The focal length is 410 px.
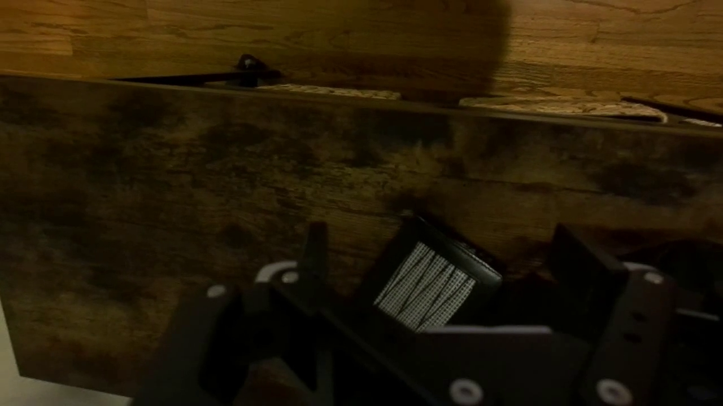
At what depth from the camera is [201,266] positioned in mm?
403

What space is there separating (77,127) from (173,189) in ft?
0.334

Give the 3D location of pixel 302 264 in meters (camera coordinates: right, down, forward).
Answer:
(-0.019, 0.018, 0.125)

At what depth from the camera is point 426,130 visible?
1.068 ft

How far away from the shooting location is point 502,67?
101.3cm

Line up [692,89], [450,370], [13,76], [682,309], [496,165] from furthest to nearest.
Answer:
[692,89], [13,76], [496,165], [682,309], [450,370]

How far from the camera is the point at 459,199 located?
0.340 meters

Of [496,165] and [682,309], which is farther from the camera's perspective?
[496,165]

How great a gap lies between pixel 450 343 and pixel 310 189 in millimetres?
282

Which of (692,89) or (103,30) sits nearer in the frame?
(692,89)

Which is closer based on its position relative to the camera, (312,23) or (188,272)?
(188,272)

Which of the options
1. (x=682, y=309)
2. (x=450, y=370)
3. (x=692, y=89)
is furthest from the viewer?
(x=692, y=89)

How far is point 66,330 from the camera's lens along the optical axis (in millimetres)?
459

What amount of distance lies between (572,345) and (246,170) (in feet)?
1.033

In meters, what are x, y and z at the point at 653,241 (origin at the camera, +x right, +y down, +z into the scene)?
(0.227, 0.029, 0.325)

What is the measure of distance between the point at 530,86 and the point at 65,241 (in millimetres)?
983

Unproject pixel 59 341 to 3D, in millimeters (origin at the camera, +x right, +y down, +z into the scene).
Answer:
(-342, 154, 466)

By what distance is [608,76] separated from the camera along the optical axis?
0.982 m

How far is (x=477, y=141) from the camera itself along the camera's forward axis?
1.057ft

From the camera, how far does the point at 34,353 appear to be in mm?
478

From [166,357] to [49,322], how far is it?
0.496 m

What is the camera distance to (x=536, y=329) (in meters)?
0.099

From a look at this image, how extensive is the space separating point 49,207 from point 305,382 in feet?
1.394
